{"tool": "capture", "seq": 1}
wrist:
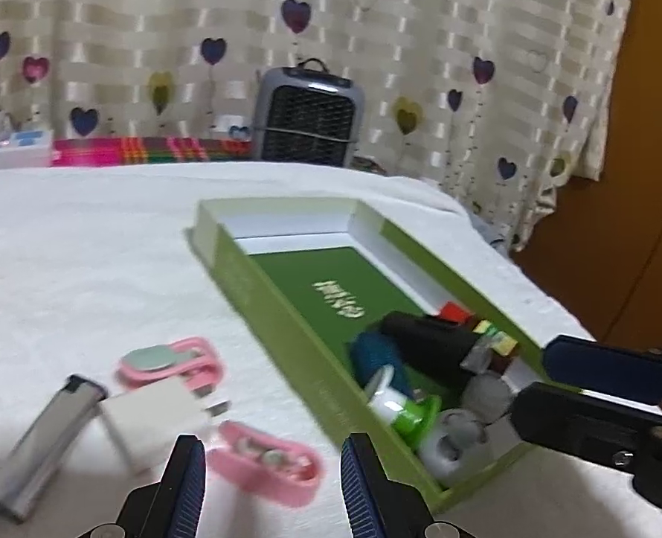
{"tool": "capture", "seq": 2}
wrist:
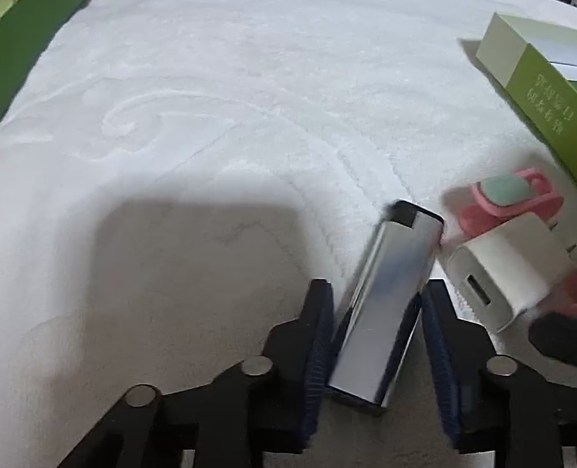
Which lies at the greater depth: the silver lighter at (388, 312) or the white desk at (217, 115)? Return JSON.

{"value": "white desk"}

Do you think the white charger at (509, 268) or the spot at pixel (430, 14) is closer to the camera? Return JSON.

{"value": "white charger at (509, 268)"}

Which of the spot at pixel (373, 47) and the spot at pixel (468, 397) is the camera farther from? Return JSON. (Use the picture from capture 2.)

{"value": "spot at pixel (373, 47)"}

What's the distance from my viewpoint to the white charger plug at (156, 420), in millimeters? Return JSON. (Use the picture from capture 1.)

{"value_mm": 167}

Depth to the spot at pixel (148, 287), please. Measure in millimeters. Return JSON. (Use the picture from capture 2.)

{"value_mm": 126}

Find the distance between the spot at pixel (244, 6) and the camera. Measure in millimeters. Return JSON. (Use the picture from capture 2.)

{"value_mm": 237}

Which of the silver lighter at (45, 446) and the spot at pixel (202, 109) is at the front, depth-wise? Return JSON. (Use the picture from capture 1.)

{"value": "silver lighter at (45, 446)"}

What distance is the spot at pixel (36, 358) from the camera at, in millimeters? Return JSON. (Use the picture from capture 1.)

{"value_mm": 193}

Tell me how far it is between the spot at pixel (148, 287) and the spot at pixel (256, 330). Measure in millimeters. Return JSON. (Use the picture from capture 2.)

{"value_mm": 40}

